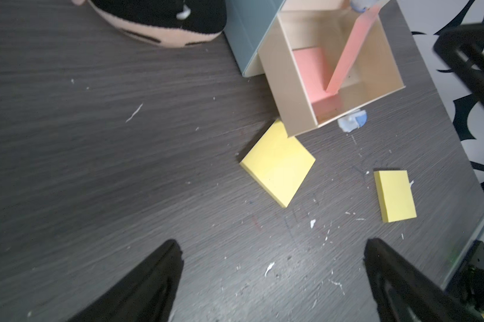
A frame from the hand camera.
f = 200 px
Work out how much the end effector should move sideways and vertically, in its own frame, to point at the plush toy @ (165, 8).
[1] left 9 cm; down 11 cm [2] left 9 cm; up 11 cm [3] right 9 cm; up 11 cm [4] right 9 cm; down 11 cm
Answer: 2
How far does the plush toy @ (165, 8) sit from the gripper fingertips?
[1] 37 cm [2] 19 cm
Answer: 2
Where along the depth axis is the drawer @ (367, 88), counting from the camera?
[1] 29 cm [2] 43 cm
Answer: 1
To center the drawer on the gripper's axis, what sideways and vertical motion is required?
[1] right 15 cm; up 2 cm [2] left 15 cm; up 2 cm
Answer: 1
